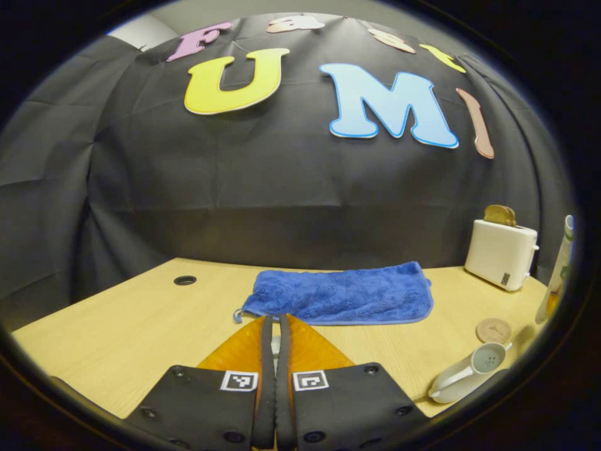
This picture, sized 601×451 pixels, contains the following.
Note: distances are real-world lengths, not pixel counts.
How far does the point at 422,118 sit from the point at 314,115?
32.1cm

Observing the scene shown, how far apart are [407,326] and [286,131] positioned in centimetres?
55.9

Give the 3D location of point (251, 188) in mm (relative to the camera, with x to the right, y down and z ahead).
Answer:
(-127, -110, 514)

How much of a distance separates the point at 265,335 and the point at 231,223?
0.472 meters

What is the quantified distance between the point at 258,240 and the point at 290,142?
0.310 meters

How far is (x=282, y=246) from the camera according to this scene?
54.3cm

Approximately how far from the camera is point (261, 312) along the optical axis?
0.992ft

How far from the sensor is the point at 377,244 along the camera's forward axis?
20.51 inches

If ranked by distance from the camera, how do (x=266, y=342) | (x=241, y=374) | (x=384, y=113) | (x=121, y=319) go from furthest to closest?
(x=384, y=113) → (x=121, y=319) → (x=266, y=342) → (x=241, y=374)

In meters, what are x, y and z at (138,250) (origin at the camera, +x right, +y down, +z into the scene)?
(-0.583, 0.103, 0.559)

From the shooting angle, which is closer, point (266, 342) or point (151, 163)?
point (266, 342)

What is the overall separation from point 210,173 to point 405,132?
0.562m

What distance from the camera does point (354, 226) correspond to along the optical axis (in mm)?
515

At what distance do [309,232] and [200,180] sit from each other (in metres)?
0.350

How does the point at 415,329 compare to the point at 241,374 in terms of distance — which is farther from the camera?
the point at 415,329

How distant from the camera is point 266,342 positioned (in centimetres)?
9.9

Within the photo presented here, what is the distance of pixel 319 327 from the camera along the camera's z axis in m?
0.291

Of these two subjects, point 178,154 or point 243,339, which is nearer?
point 243,339

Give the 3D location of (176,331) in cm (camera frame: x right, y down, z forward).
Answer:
(-18.7, 18.8, 23.1)

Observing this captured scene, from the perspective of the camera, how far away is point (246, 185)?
512 mm

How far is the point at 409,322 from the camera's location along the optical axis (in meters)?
0.279

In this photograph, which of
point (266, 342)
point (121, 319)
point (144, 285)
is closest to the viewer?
point (266, 342)

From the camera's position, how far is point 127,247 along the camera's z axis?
1.721ft
